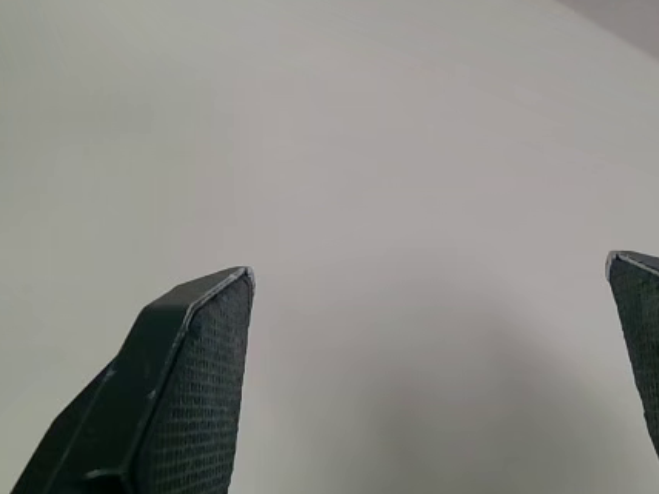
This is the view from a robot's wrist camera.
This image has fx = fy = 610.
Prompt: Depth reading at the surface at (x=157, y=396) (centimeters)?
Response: 6.5 centimeters.

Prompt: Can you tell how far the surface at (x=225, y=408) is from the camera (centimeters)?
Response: 8.5 centimeters.

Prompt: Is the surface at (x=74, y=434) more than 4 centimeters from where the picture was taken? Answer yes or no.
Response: Yes.

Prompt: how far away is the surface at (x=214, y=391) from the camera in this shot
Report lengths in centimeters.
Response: 8.1 centimeters.

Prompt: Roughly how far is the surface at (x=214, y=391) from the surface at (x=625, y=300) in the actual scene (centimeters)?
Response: 6.5 centimeters.

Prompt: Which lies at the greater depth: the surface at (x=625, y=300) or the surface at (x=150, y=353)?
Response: The surface at (x=625, y=300).

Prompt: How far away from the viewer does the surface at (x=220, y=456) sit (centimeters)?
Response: 8.1 centimeters.

